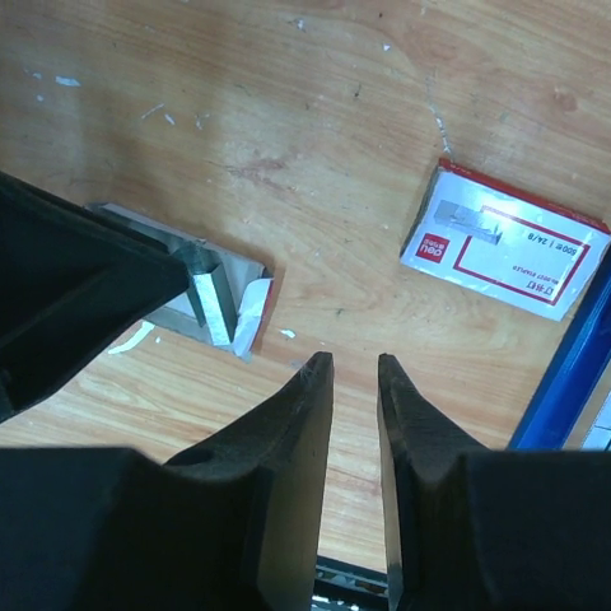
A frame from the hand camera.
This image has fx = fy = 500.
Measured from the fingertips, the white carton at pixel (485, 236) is 7 cm away.
